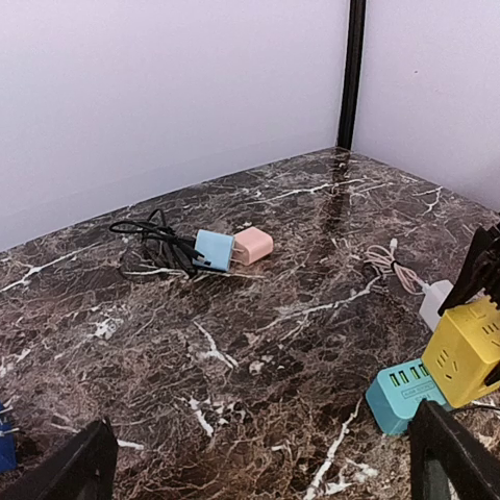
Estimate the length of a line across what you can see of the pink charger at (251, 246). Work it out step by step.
Physical span ≈ 4.3 cm
Endpoints: (242, 230), (258, 259)
Span in the image = sqrt((258 - 242)^2 + (259 - 230)^2) = 33 px
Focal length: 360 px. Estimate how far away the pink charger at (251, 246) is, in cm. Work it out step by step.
Distance from the camera = focal length * physical span / span in the image = 360 * 4.3 / 33 = 46.9 cm
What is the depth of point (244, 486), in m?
0.219
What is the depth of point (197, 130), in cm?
63.9
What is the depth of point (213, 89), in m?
0.617
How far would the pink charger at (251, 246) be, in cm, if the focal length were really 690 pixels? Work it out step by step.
Distance from the camera = focal length * physical span / span in the image = 690 * 4.3 / 33 = 89.9 cm
